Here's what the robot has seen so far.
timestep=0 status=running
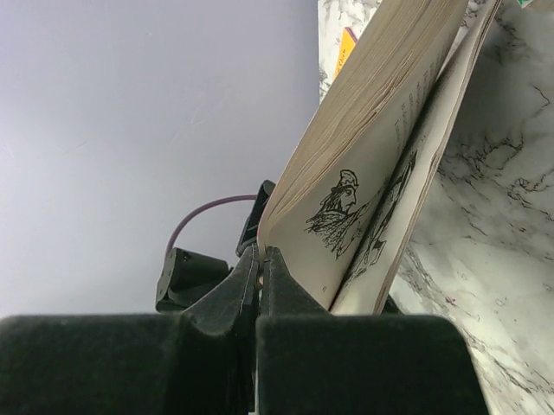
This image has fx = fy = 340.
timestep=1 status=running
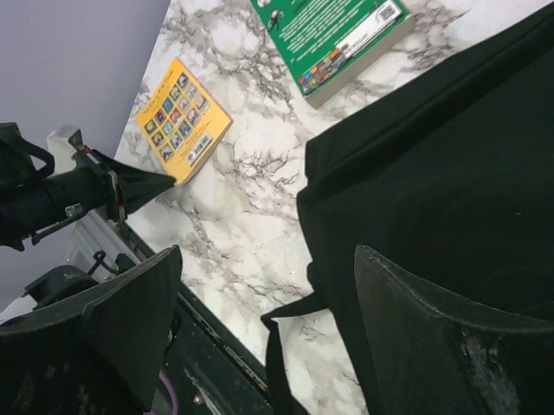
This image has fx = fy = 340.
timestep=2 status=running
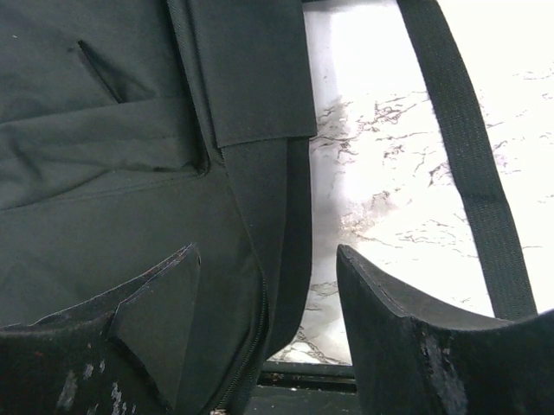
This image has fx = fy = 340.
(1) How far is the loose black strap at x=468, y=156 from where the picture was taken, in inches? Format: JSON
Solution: {"result_in": 8.5}
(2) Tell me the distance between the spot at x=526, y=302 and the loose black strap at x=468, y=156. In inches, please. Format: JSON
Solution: {"result_in": 4.2}
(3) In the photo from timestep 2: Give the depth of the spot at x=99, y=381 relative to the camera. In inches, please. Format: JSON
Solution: {"result_in": 2.7}
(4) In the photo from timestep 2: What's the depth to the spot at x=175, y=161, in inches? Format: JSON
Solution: {"result_in": 9.2}
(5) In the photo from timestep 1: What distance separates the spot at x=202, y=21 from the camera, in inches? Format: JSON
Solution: {"result_in": 21.4}
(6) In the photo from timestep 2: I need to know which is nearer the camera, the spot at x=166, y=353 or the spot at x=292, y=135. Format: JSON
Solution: {"result": "spot at x=166, y=353"}
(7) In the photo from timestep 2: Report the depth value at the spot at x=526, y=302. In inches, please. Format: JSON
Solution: {"result_in": 8.9}
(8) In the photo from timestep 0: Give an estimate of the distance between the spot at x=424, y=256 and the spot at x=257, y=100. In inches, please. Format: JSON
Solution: {"result_in": 15.2}
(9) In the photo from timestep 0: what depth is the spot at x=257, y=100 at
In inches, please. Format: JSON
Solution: {"result_in": 22.8}
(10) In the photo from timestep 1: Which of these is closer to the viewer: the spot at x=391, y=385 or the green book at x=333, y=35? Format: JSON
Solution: {"result": "spot at x=391, y=385"}
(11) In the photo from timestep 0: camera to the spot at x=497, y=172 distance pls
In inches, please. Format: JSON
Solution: {"result_in": 8.6}
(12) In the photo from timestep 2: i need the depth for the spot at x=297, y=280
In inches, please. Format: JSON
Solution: {"result_in": 9.9}
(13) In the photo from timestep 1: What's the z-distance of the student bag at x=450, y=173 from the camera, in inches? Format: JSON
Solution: {"result_in": 9.1}
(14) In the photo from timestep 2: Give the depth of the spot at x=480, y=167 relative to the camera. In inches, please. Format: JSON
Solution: {"result_in": 8.5}
